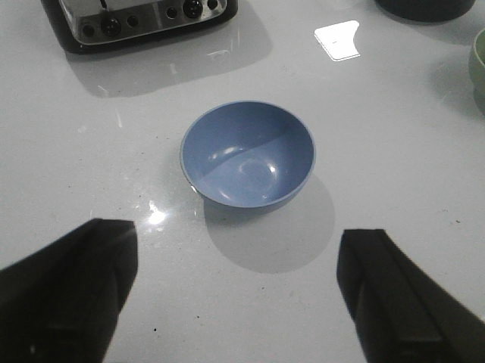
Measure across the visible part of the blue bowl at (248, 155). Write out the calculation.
Real size ≈ 13.2 cm
Edges: (179, 155), (314, 155)
Size in the image = 314 - 179 = 135 px
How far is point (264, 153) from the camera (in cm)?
42.2
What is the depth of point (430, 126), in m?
0.447
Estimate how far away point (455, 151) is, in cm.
42.4
